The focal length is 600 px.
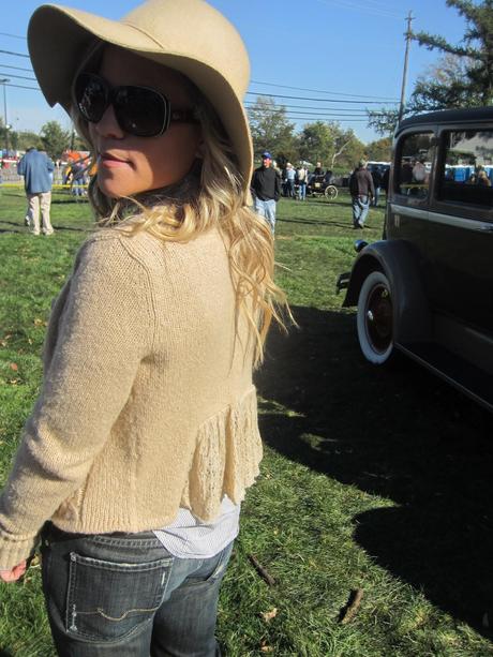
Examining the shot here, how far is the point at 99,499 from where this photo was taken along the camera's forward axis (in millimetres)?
1123

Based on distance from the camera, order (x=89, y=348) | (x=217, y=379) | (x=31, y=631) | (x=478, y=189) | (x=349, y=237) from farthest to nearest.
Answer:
(x=349, y=237) > (x=478, y=189) > (x=31, y=631) > (x=217, y=379) > (x=89, y=348)

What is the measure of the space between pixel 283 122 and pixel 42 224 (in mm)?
67346

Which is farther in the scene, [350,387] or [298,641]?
[350,387]

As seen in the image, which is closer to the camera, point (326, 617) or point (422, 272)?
point (326, 617)

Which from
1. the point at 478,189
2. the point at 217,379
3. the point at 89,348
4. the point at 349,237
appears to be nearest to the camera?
the point at 89,348

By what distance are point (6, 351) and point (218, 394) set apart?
4.65 metres

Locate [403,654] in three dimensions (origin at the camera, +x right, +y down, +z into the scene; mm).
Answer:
(627, 1300, 2393)

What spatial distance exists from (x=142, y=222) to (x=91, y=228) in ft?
0.98

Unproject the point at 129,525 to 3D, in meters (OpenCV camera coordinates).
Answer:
(-0.22, 0.37, 1.13)

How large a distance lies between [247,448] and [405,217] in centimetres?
448

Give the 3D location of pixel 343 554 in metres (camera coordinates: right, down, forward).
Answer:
(0.48, 1.12, 2.97)

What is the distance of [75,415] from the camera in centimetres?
102

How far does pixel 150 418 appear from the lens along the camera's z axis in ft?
3.60

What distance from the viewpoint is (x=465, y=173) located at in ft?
15.2

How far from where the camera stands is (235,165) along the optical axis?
122cm

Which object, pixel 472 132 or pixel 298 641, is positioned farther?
pixel 472 132

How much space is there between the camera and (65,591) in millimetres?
1181

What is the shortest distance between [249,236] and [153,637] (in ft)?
3.27

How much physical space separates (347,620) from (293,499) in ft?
3.00

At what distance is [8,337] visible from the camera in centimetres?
574

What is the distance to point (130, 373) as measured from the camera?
3.37ft

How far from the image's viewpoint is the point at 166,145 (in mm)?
1158
